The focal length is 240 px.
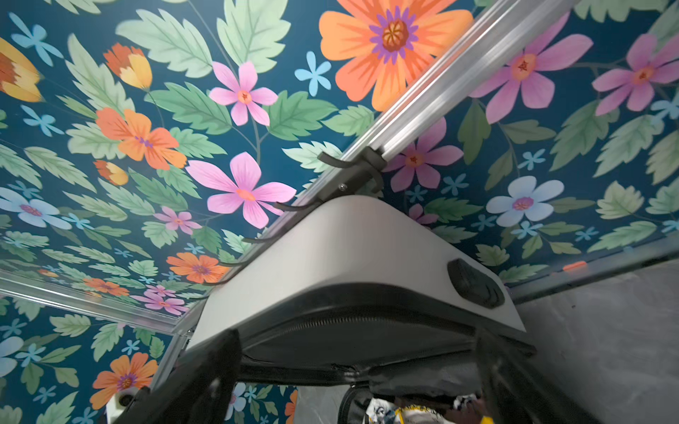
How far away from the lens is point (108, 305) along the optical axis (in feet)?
1.902

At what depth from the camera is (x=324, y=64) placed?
210 millimetres

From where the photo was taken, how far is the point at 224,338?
0.085m

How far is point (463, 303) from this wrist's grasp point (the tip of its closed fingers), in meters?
0.132

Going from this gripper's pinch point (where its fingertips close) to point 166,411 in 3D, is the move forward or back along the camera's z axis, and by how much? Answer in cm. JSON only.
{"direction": "back", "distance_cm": 3.5}

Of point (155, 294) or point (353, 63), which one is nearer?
point (353, 63)

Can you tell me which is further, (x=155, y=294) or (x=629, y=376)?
(x=155, y=294)

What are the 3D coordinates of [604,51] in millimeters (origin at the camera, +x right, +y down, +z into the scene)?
(209, -121, 199)

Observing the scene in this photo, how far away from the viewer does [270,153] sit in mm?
274

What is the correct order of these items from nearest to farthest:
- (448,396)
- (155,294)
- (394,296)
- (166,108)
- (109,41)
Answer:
(394,296), (109,41), (166,108), (448,396), (155,294)

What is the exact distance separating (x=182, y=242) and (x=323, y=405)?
0.562 m

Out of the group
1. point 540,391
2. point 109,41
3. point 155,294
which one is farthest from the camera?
point 155,294

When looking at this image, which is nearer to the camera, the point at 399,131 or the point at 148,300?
the point at 399,131

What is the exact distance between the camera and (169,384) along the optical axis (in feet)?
0.212

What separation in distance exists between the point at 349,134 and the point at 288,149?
0.073 metres

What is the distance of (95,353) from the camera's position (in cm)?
57.5

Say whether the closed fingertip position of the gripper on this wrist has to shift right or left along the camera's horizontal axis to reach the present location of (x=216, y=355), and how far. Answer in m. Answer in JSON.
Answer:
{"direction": "left", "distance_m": 0.045}

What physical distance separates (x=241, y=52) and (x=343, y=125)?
0.350 feet

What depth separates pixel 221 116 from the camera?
0.246 m

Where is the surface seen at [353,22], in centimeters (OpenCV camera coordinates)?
(-0.1, -13.7, 19.0)

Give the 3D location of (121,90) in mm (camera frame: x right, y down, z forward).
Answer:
(-226, -104, 230)

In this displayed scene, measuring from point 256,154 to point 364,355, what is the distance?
327mm

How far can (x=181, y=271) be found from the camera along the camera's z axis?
47.7 centimetres

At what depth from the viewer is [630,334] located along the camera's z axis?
1.025 ft

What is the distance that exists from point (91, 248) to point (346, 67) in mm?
542

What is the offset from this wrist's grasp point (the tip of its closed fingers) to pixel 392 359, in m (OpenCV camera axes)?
(0.063, 0.190, 0.302)

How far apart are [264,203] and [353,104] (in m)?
0.184
